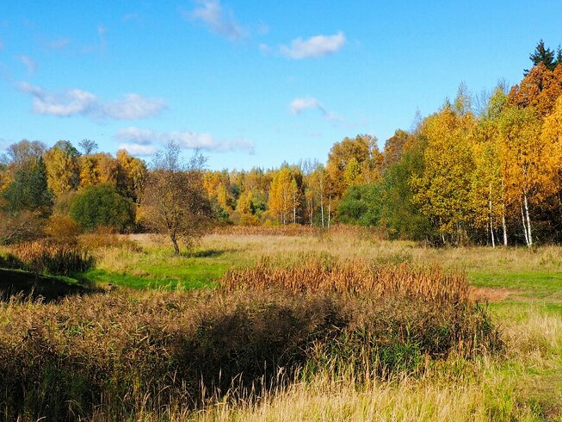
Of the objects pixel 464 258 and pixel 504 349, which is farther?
pixel 464 258

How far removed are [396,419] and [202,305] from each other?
3657mm

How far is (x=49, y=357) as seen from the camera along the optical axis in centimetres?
635

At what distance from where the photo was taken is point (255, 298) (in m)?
9.63

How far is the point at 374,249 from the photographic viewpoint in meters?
33.1

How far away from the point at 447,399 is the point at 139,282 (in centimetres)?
1672

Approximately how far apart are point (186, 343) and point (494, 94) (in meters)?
46.4

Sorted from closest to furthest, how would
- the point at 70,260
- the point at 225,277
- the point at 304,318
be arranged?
1. the point at 304,318
2. the point at 225,277
3. the point at 70,260

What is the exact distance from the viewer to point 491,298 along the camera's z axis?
1806 cm

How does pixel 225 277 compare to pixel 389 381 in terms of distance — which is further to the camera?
pixel 225 277

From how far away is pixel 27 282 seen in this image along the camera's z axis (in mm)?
19450

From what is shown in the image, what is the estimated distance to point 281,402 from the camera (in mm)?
6434

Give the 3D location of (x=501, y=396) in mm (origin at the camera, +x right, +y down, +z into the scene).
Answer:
(2865, 2430, 7467)

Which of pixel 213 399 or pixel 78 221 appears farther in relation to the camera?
pixel 78 221

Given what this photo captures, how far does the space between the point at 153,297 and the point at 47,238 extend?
2670 cm

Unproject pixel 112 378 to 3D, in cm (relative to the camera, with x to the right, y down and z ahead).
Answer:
(-201, 200, 648)

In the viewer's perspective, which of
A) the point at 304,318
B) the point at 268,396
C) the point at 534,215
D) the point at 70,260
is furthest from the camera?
the point at 534,215

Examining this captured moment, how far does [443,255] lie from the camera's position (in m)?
30.5

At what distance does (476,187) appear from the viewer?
120ft

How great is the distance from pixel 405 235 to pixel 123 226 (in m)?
25.7

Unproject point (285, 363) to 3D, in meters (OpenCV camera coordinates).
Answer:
(0.06, 2.33, 8.51)

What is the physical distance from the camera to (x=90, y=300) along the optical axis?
878 cm

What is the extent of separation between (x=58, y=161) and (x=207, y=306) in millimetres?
69619
